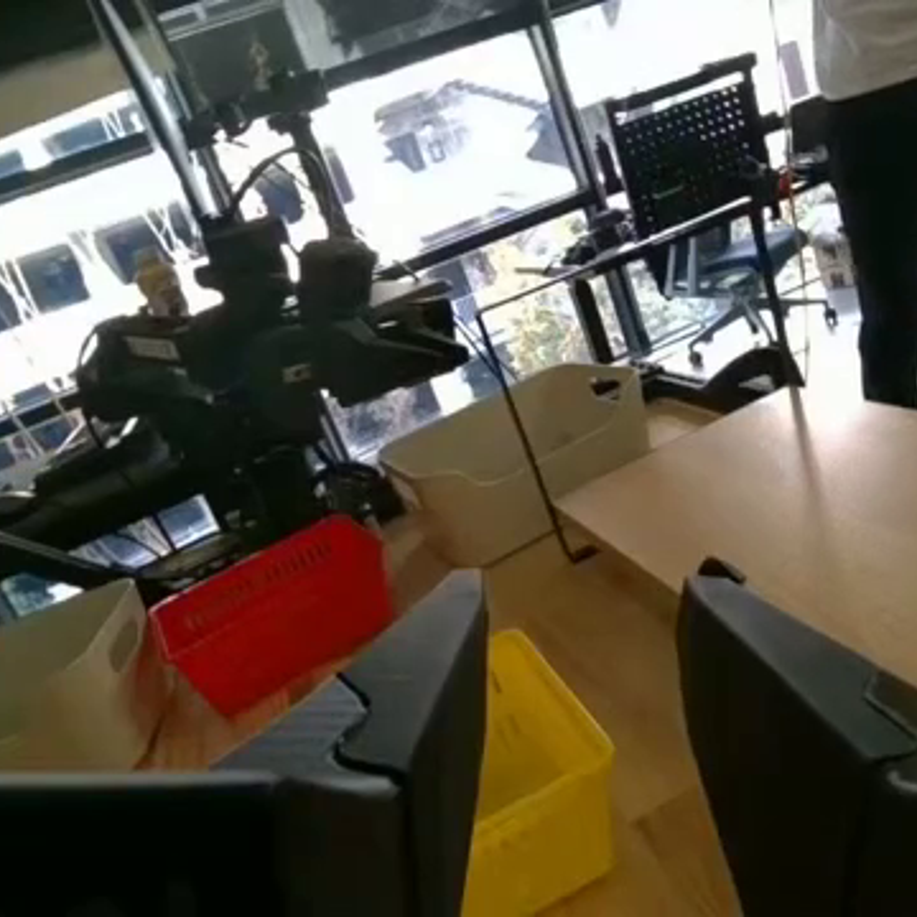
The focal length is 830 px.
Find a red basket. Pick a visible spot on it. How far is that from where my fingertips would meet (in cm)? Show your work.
Where the fingertips would meet: pixel (592, 603), depth: about 10.9 cm
Red basket: pixel (281, 615), depth: about 52.5 cm
Ahead = object depth - fingertip depth = 52.5 - 10.9 = 41.6 cm
Right of the fingertips: about -15.7 cm
Down from the fingertips: about 7.8 cm
Distance = sqrt(ahead^2 + right^2 + down^2) = sqrt(41.6^2 + (-15.7)^2 + 7.8^2) = 45.1 cm
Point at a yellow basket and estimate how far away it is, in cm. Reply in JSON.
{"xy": [541, 841], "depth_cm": 29.3}
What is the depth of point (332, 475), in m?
0.762
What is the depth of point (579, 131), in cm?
389.9
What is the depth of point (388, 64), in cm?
366.9
